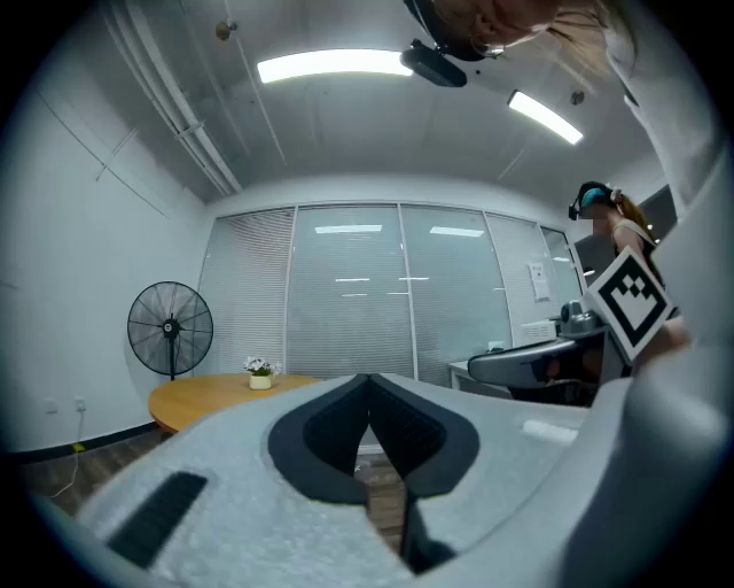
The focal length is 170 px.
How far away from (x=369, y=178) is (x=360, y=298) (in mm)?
1438

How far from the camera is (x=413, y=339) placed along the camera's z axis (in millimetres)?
1421

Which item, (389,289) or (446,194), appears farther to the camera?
(446,194)

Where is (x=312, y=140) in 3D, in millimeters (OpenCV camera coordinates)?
(-744, -2047, 1867)

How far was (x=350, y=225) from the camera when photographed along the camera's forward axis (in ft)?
5.471

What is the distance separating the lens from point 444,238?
1.699 metres

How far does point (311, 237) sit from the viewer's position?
1614mm

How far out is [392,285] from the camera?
5.044 feet

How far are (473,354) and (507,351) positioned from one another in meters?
1.647

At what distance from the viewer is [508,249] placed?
1.743 meters

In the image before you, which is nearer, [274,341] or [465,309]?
[274,341]

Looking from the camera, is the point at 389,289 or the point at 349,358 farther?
the point at 389,289

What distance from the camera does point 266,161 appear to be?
1.846 m

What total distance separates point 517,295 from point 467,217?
1.080 meters

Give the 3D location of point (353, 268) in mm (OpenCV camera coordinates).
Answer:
(-121, -206, 1558)

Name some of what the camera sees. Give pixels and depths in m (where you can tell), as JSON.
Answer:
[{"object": "round meeting table", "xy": [219, 399], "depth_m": 0.573}, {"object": "pedestal fan", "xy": [170, 330]}]

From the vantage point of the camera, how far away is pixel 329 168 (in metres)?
1.857

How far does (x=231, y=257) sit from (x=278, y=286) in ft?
2.217
